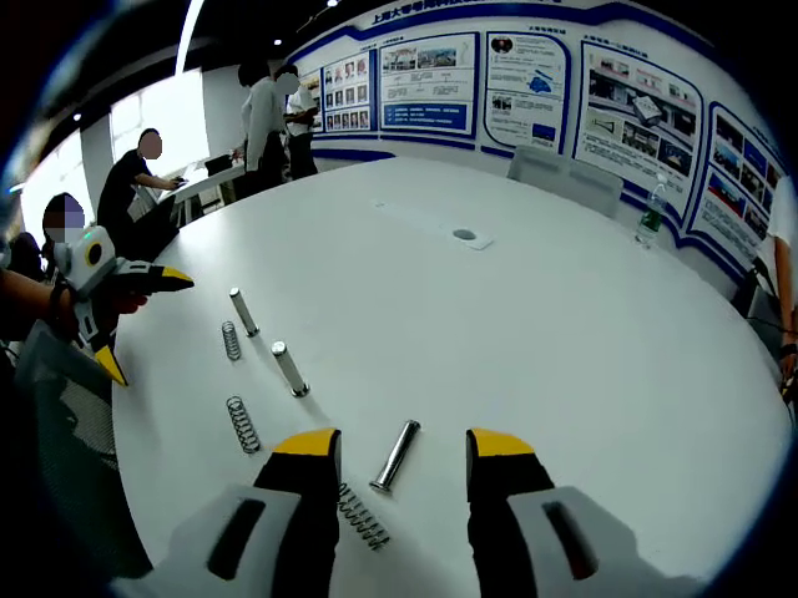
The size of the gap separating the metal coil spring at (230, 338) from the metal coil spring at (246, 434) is 5 cm.
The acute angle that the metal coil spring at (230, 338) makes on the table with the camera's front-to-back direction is 35 degrees.
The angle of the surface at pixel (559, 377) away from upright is 90 degrees.
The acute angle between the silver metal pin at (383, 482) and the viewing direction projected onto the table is 23 degrees.
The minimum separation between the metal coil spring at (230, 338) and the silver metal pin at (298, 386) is 8 cm.
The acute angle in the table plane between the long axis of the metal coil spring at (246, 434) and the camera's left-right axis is 52 degrees.
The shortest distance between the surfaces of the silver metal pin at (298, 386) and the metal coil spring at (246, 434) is 4 cm.
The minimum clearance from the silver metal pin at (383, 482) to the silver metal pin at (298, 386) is 9 cm.
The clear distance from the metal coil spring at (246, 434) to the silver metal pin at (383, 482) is 9 cm.
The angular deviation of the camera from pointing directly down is 50 degrees.
